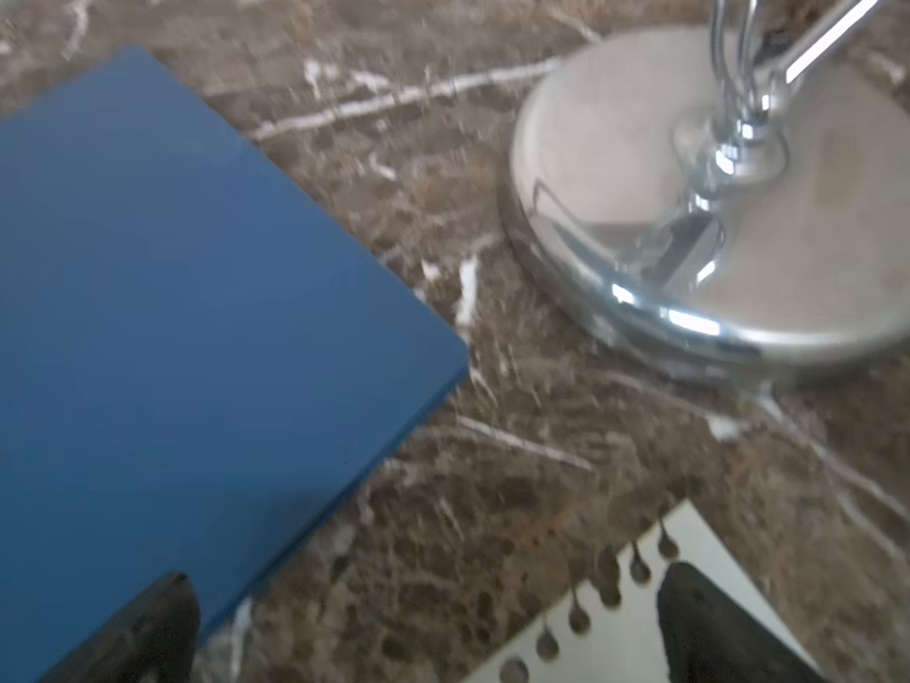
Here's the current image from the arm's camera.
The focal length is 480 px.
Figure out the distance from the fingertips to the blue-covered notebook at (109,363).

approximately 12.0 cm

